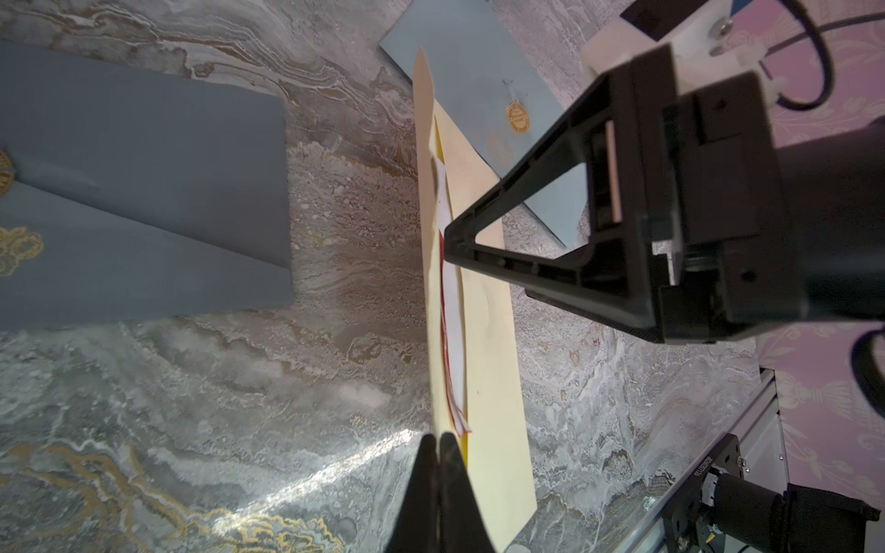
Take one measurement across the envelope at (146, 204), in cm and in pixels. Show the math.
Physical span ~ 10.9 cm
Edges: (146, 71), (146, 318)
Apparent span = 318 - 71 = 247 px
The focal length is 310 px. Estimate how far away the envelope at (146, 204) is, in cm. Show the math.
Depth = focal length * physical span / apparent span = 310 * 10.9 / 247 = 13.7 cm
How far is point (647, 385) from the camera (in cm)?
35.1
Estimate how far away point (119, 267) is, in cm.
13.7
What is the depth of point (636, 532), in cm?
32.5
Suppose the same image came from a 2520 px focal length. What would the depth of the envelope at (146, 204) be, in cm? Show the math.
Depth = focal length * physical span / apparent span = 2520 * 10.9 / 247 = 111.2 cm
